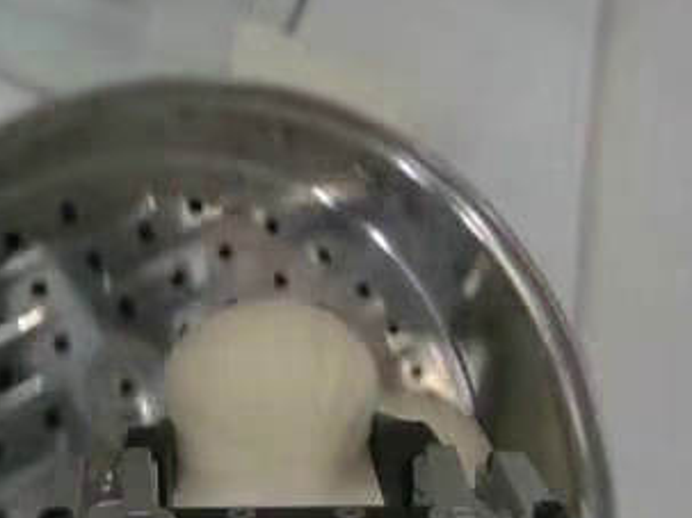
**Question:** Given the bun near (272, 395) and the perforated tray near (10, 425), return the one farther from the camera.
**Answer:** the perforated tray

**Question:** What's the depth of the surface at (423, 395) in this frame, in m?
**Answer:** 0.323 m

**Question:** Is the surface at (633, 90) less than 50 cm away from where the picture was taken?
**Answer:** no

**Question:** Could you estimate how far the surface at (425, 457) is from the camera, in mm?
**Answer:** 204 mm

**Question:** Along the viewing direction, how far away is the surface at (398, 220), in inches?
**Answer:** 12.4 in

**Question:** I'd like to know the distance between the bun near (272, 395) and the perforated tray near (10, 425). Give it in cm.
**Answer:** 12.0 cm

